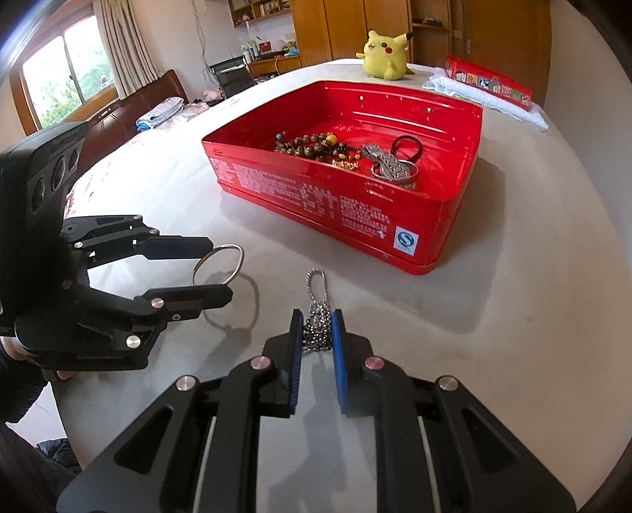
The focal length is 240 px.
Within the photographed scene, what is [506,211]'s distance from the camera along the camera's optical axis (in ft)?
0.610

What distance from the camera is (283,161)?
16.0 cm

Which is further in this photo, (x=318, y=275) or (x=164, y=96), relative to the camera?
(x=164, y=96)

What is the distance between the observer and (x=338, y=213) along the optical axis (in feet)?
0.545

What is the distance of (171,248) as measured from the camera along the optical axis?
15.6 cm

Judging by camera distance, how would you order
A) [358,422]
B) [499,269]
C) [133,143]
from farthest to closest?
[133,143], [499,269], [358,422]

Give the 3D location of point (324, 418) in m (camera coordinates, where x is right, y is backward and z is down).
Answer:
(0.004, -0.114, 0.090)

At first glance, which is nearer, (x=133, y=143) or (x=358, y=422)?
(x=358, y=422)

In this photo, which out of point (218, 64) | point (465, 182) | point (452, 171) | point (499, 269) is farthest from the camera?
point (218, 64)

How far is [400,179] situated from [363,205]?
8.8cm

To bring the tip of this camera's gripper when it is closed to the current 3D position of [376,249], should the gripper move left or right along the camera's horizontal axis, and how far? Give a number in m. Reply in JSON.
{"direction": "right", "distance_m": 0.040}

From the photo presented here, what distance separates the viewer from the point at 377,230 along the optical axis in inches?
6.07

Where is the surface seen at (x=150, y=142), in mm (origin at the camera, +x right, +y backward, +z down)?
(-1415, -1517, -987)

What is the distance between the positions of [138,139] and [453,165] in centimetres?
237.4

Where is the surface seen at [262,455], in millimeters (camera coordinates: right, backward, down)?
(-31, -102, 113)

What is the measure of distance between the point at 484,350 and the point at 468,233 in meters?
0.100

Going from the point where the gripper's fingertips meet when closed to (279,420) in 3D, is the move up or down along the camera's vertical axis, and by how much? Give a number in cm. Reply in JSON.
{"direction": "down", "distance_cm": 5.7}

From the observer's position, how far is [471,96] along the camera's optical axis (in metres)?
0.401

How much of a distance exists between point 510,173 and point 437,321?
23.9 centimetres

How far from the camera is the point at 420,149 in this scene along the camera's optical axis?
0.254m

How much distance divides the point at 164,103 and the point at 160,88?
35.0 cm

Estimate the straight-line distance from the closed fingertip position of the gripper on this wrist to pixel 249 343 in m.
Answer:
0.053

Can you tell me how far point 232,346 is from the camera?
14.8cm

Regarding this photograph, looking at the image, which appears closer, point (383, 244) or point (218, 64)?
point (383, 244)

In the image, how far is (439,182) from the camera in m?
0.221

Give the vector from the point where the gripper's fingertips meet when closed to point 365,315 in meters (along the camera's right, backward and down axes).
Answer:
(0.029, -0.021, 0.000)

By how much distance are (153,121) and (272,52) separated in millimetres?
1786
